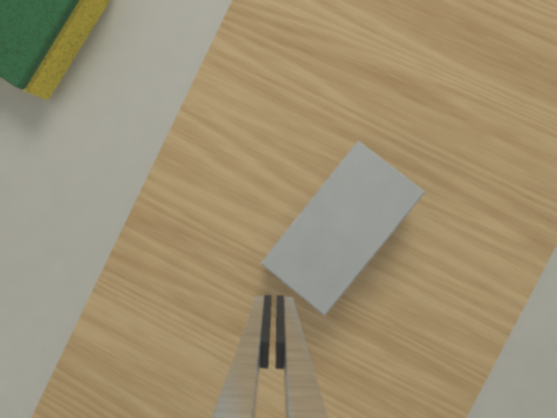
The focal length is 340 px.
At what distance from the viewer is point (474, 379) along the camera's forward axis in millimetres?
211

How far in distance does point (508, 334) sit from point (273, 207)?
0.545ft

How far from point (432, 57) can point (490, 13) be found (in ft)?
0.146

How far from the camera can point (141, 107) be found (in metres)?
0.231

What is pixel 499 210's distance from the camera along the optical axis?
0.691 feet

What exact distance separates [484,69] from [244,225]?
18.1 centimetres

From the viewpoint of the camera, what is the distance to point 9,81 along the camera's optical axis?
0.210 meters

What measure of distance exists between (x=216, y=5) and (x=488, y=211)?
0.729 feet

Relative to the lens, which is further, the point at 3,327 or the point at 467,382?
the point at 3,327

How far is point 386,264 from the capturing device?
216 millimetres

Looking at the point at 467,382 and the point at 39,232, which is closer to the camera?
the point at 467,382

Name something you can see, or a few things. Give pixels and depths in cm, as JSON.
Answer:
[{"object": "sponge", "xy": [43, 40], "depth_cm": 20.9}, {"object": "block", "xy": [342, 227], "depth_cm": 18.6}]

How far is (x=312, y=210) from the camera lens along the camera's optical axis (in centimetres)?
18.8

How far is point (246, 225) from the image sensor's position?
223 mm

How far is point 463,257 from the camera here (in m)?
0.212

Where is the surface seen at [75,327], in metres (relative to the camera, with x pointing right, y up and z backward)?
(-0.139, -0.081, -0.232)

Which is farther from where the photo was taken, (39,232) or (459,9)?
(39,232)

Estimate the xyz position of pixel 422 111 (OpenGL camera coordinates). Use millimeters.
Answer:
(91, 62, -215)
